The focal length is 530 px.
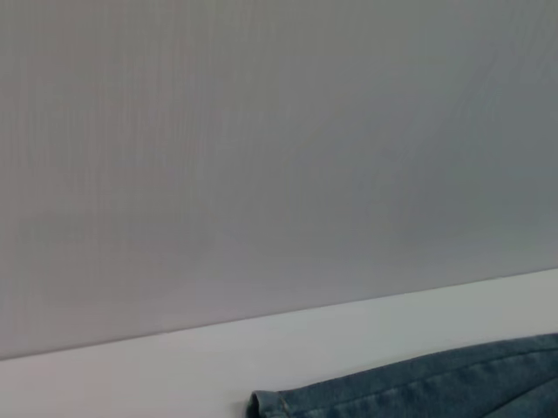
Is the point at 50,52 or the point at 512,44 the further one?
the point at 512,44

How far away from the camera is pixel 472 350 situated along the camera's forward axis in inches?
13.36

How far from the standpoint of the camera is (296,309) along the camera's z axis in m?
0.377

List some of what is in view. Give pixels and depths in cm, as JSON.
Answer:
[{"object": "shorts", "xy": [410, 387], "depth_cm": 31.2}, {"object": "plain grey wall", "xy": [262, 157], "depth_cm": 28.2}]

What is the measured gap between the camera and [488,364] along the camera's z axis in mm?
334

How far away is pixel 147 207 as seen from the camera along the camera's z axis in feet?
0.912

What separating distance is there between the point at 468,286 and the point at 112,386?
275 mm

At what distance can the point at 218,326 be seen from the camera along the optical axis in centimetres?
35.3

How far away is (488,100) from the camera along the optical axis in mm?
313

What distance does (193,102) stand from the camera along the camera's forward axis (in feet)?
0.814

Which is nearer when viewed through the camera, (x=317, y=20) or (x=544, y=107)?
(x=317, y=20)

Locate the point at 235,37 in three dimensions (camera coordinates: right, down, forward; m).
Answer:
(-0.016, -0.077, 0.235)

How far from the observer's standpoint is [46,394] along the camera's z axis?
0.984 feet

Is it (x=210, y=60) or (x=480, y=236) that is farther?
(x=480, y=236)

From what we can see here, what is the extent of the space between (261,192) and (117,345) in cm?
13.5

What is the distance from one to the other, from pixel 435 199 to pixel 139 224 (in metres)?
0.192

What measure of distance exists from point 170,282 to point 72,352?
73mm

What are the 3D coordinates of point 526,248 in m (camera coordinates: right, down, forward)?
(0.202, 0.030, 0.428)
